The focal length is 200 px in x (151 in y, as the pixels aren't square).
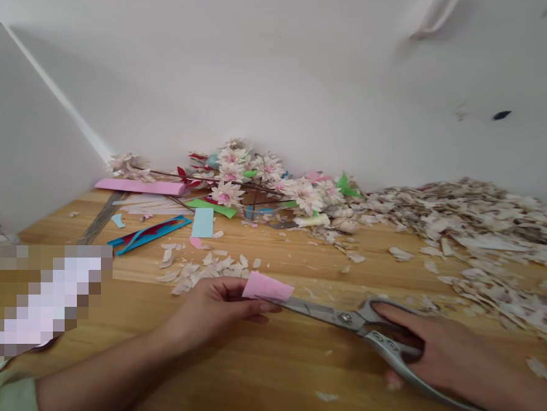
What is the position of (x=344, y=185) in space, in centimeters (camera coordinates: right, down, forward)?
(15.7, -6.3, 50.9)

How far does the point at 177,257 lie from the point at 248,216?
17.7cm

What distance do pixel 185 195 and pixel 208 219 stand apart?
12.9 centimetres

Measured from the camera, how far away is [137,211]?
0.38 meters

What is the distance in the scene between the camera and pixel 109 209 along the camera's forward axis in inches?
14.46

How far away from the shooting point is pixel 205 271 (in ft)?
0.95

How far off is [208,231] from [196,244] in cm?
4.4

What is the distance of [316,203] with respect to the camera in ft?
1.33

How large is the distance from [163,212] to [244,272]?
0.24 meters

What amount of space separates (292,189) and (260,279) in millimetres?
234

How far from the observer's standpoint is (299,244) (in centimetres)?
39.2

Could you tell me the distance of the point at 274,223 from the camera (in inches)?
17.24

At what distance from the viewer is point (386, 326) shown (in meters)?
0.26

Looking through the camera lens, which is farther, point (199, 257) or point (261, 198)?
point (261, 198)

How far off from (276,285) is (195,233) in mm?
219

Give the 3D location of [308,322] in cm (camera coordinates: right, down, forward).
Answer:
(3.8, 18.5, 25.9)

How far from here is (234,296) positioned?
22.4cm

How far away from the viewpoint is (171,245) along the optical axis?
320mm

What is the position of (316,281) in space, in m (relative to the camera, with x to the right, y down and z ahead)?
(0.061, 0.152, 0.329)
